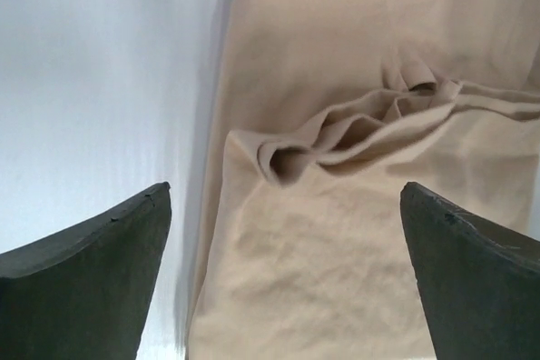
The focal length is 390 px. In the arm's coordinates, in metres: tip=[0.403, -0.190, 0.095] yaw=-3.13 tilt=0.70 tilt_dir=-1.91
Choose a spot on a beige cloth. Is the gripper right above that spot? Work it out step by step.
Beige cloth: pixel (387, 9)
Where the gripper would land: (267, 170)
Gap right in the image: about 0.087 m
Gap up in the image: about 0.077 m
Image right, in the arm's axes = (cos(yaw), sin(yaw)) = (cos(-3.13), sin(-3.13)) = (-1.000, -0.012)
Image up, in the arm's axes = (-sin(yaw), cos(yaw)) = (0.012, -1.000)
Move = gap right * image right + gap up * image up = 0.087 * (-1.000, -0.012) + 0.077 * (0.012, -1.000) = (-0.086, -0.078) m
Target = tip + move = (0.403, -0.190) + (-0.086, -0.078) = (0.317, -0.268) m
Length of the move = sqrt((-0.086)^2 + (-0.078)^2) = 0.116 m
Lined up (within 0.02 m)? 0.116 >= 0.02, so no
